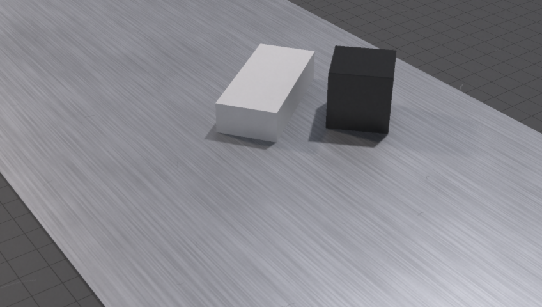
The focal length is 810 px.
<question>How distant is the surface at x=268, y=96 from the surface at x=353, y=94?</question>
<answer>4.5 cm.</answer>
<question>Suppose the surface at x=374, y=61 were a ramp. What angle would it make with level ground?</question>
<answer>0°.</answer>
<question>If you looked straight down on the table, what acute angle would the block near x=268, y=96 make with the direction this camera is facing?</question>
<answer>17°.</answer>
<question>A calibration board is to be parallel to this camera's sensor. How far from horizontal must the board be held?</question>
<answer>57°.</answer>
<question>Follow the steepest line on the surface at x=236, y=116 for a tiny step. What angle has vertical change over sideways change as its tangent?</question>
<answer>90°.</answer>
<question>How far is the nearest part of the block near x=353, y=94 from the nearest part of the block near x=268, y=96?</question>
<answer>1.7 cm.</answer>
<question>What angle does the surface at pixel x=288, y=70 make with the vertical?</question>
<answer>90°.</answer>
